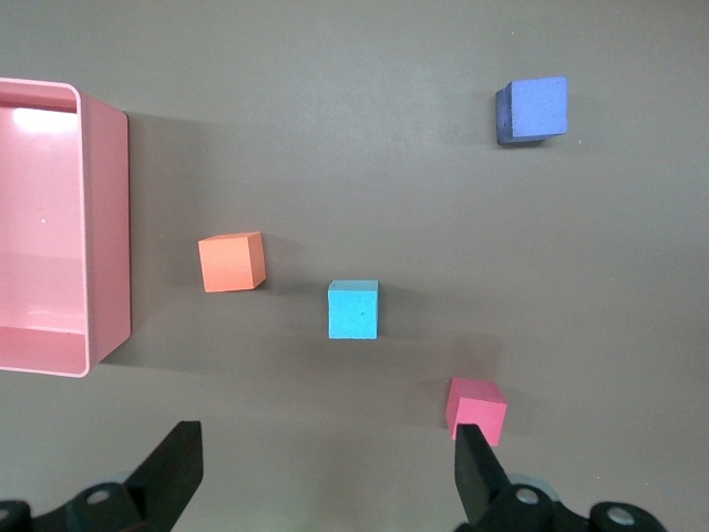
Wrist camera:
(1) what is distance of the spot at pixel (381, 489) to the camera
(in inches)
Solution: 24.5 inches
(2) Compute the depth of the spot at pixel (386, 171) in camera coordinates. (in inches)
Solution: 21.1 inches
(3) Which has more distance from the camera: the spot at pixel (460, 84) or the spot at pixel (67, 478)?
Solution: the spot at pixel (67, 478)
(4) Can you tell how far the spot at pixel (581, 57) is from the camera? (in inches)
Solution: 19.7 inches
